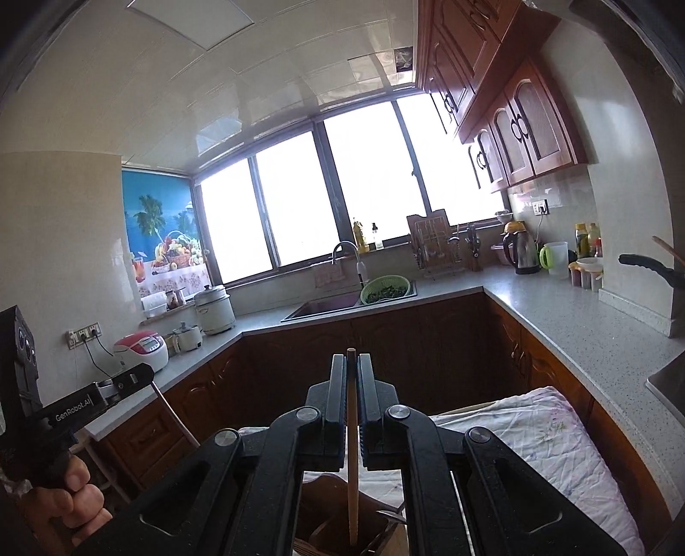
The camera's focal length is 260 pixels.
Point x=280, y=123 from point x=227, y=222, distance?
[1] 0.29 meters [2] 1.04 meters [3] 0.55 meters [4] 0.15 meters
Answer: 2
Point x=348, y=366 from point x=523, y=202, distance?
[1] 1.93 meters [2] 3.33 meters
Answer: 1
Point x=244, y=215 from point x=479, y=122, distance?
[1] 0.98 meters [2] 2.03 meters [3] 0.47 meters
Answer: 2
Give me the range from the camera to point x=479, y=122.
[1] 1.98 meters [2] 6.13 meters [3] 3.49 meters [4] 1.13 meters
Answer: 4
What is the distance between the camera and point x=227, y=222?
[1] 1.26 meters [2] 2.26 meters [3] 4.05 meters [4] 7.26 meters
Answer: 2
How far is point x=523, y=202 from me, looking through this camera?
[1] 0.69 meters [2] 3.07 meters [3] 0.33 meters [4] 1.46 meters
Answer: 4
